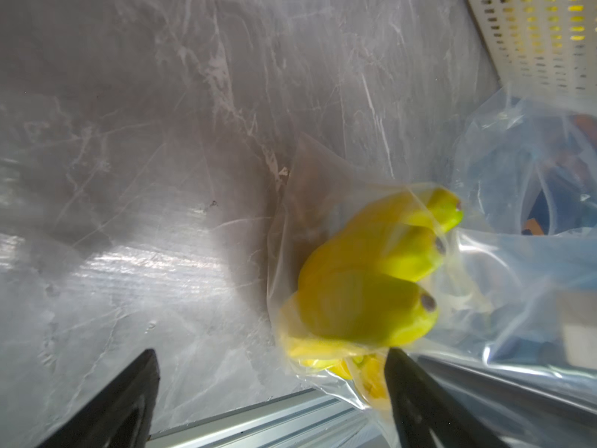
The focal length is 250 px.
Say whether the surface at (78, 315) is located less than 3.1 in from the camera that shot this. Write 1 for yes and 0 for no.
0
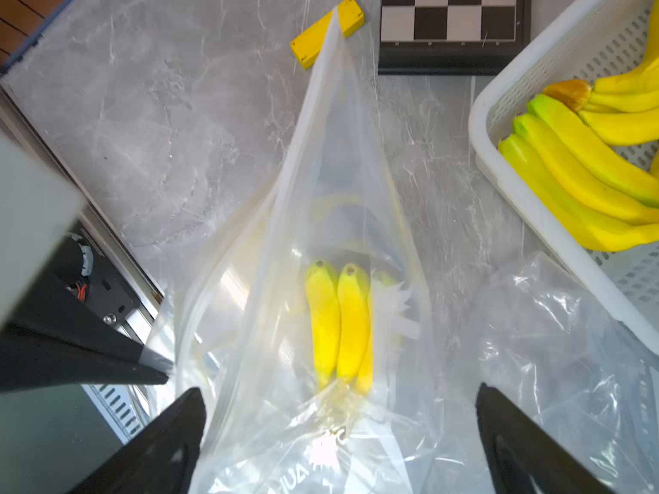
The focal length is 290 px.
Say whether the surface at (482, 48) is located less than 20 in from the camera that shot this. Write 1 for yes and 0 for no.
1
